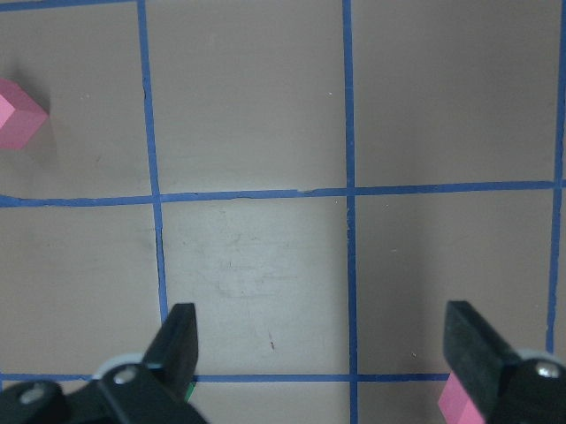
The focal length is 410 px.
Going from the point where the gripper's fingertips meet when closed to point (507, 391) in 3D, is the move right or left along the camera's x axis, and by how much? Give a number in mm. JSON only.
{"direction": "right", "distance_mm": 36}

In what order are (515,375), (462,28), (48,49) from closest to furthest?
(515,375) < (462,28) < (48,49)

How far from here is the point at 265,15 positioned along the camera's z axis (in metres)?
0.473

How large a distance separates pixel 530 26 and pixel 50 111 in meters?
0.567

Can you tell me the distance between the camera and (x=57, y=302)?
535 mm

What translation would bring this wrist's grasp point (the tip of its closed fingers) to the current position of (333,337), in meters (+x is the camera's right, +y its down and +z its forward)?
(0.043, 0.121, 0.360)

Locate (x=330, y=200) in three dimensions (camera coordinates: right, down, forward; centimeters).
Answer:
(4.8, -1.3, 49.7)

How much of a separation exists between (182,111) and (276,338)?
11.94 inches

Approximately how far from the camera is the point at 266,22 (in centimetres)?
47.4

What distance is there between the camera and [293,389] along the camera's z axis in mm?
531

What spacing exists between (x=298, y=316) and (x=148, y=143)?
0.282 m

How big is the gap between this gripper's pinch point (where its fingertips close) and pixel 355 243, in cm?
34.9

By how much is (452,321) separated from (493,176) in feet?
1.307

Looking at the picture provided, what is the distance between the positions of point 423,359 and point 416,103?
1.027 feet

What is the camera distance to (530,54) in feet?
1.518

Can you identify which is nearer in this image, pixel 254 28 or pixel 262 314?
pixel 254 28

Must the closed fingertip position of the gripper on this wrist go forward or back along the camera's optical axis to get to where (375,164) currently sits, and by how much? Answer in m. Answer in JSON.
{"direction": "forward", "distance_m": 0.329}

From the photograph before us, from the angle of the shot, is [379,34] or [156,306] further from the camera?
[156,306]

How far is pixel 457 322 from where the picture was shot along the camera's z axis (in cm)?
13.2

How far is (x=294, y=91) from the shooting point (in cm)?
48.3

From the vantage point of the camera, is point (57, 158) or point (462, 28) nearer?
point (462, 28)

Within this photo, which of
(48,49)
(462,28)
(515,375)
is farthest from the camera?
(48,49)

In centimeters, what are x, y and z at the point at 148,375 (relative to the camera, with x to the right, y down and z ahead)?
(-3.5, 4.0, 10.1)

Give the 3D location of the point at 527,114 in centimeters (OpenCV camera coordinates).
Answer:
(27.1, -11.0, 47.1)

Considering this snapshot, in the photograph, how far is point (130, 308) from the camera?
1.740 ft

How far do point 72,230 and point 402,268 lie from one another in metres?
0.415

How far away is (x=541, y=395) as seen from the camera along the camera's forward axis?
0.293 feet
